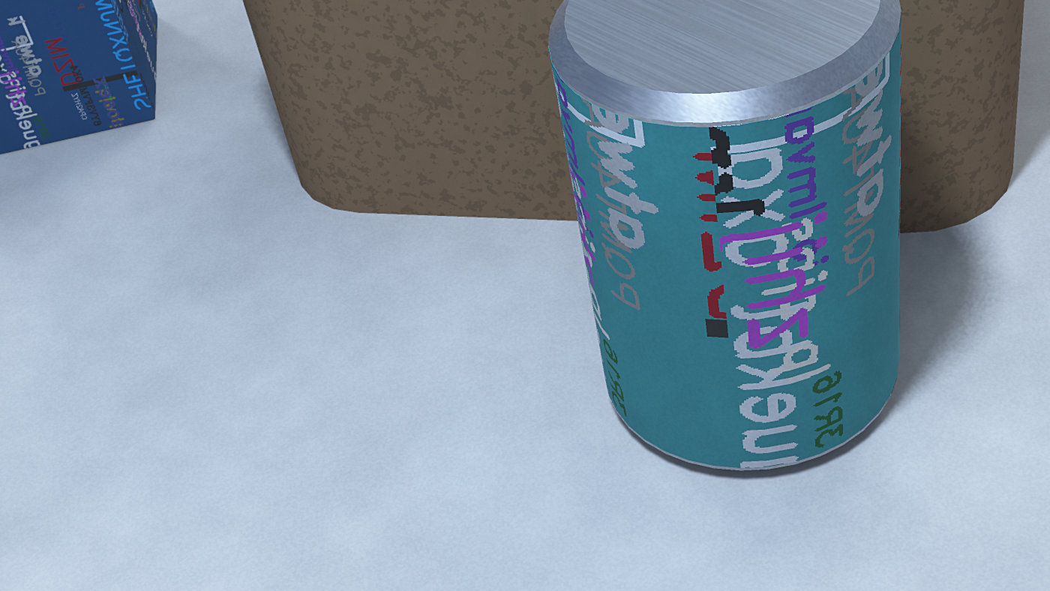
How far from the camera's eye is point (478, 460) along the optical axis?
391mm

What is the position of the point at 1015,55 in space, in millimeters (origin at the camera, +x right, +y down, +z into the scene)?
(128, -62, 405)

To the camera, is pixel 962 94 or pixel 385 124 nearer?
pixel 962 94

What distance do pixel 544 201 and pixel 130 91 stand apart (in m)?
0.159

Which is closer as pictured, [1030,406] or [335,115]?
[1030,406]

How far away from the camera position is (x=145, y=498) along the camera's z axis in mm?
399

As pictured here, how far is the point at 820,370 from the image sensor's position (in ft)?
1.150

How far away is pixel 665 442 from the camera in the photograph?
374 millimetres

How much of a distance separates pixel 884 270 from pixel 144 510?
0.193 meters

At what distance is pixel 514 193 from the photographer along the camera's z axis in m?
0.454

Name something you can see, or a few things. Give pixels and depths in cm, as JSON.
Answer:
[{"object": "can", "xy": [738, 216], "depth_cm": 31.8}]

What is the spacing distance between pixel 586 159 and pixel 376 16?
11.6 cm

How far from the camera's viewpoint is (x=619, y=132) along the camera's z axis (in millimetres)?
314

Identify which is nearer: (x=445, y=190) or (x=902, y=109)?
(x=902, y=109)

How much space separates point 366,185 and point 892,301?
17.3cm

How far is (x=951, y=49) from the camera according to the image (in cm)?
39.0

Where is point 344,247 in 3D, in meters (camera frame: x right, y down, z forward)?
(-0.054, -0.014, 0.463)

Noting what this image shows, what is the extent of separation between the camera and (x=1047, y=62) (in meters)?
0.477
